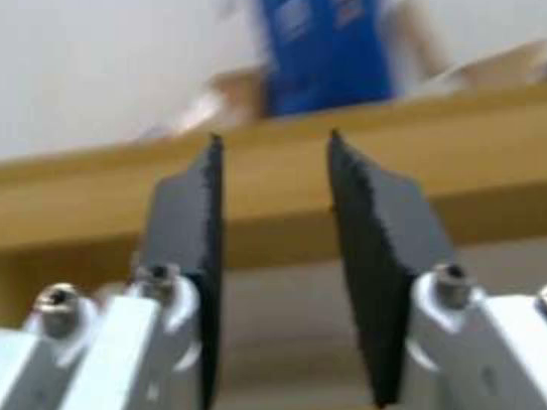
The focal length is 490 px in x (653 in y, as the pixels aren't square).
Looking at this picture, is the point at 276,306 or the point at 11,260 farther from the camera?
the point at 276,306

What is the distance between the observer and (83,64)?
1172mm

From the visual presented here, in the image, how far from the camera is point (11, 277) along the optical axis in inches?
30.88

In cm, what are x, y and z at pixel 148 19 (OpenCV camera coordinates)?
(-30.0, -33.5, 115.0)

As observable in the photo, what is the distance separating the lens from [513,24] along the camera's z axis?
3.525 ft

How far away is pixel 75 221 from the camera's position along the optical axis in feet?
2.42

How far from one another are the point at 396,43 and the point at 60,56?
2.772 feet

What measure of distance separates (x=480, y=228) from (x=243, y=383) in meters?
0.52

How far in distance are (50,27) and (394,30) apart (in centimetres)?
86.4

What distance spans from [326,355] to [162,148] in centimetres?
53.1

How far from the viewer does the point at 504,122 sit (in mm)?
682

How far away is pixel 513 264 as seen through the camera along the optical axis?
109.2 cm

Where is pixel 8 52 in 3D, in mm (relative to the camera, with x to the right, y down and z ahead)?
(-674, -290, 1188)

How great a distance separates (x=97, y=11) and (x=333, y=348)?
81.9 centimetres

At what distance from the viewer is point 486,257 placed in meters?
1.10

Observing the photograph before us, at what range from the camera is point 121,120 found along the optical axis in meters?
1.17

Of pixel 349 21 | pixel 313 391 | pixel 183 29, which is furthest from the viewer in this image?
pixel 183 29

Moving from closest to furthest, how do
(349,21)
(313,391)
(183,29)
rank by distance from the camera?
(349,21)
(313,391)
(183,29)

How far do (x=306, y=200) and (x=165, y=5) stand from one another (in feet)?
2.10

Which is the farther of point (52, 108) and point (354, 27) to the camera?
point (52, 108)

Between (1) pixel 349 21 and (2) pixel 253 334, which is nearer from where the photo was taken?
(1) pixel 349 21

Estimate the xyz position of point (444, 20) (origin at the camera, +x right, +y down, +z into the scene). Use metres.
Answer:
(0.373, -0.303, 1.085)

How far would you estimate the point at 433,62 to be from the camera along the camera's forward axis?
0.80 metres
